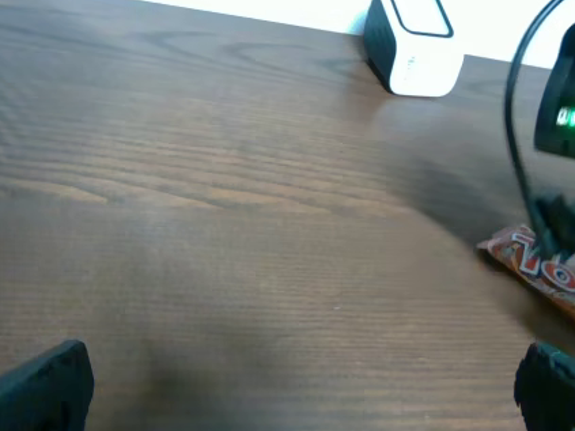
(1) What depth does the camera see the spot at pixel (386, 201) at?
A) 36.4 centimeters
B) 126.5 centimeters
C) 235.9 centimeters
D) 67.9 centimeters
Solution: A
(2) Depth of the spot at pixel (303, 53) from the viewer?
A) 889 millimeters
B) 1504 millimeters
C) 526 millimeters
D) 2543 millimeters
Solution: C
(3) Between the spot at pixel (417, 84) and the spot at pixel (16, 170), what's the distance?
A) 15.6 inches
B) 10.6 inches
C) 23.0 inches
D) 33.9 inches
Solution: A
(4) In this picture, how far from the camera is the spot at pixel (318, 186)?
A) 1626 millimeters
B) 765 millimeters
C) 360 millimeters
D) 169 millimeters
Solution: C
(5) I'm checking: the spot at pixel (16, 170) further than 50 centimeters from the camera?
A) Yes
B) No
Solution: B
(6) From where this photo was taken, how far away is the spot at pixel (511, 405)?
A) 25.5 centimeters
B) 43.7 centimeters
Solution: A
